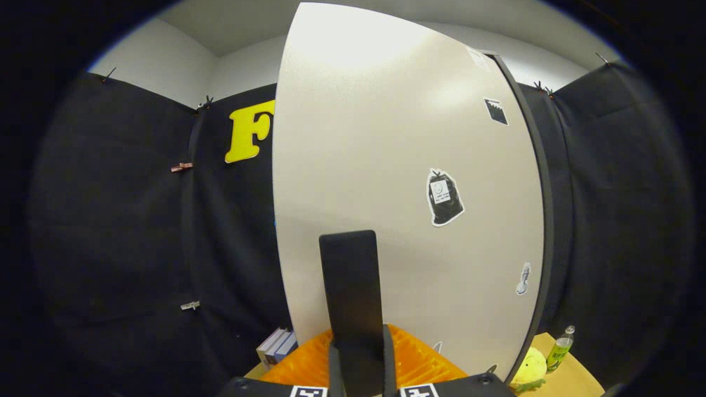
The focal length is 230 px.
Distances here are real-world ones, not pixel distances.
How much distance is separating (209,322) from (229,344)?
151 millimetres

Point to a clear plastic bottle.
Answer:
(560,348)

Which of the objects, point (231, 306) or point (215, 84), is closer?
point (231, 306)

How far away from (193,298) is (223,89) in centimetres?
111.5

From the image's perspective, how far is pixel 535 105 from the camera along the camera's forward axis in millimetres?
762

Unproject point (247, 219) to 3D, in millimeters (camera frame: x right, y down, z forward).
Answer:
(-394, 81, 799)

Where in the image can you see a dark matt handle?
[352,312]

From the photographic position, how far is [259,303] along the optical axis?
0.76 metres

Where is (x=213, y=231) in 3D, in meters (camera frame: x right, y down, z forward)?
(-0.553, 0.127, 0.790)

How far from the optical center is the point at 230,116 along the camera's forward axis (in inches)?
32.88

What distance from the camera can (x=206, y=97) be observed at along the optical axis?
90.8cm

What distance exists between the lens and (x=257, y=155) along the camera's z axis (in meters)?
0.81

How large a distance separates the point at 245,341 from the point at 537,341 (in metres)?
1.18

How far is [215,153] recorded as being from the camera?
825 millimetres

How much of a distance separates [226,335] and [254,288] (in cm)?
32.5

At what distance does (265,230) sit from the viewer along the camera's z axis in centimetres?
79.1

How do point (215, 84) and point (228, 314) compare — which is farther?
point (215, 84)

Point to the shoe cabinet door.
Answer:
(394, 178)

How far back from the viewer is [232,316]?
74.0 centimetres

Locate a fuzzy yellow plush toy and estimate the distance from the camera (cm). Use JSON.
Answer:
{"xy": [530, 368], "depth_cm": 32.6}
